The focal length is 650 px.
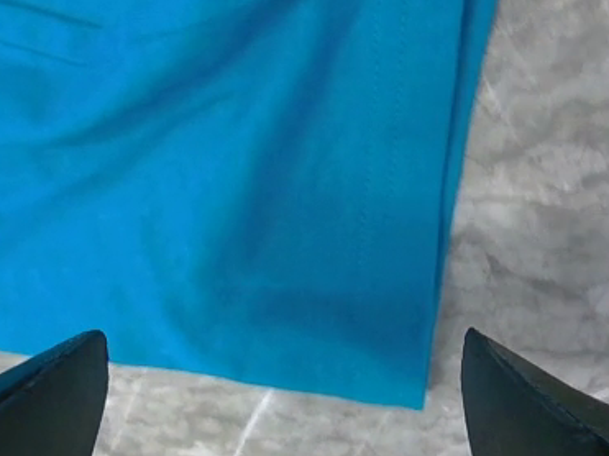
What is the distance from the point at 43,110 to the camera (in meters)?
0.190

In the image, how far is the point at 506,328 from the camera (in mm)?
180

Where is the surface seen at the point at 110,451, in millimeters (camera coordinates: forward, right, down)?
(220, -68, 78)

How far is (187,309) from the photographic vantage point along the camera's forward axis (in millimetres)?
196

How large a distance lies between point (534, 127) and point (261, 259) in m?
0.082

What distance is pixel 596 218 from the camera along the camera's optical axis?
167mm

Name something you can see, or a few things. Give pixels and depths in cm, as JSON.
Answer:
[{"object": "hem", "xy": [97, 355], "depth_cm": 14.1}]

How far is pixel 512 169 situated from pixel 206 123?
8.4 centimetres

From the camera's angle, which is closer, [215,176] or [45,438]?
[45,438]

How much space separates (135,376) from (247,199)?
0.074m

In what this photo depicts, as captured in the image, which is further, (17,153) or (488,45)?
(17,153)

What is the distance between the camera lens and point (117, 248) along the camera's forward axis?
0.647ft

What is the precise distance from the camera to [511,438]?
109mm

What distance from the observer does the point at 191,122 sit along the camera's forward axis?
0.598 feet

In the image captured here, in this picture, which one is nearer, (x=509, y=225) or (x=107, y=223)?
(x=509, y=225)

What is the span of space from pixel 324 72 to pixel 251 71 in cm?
2.0

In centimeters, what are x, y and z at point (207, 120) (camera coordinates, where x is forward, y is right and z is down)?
(18.1, -2.7, -3.0)

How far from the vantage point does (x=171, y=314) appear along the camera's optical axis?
197mm
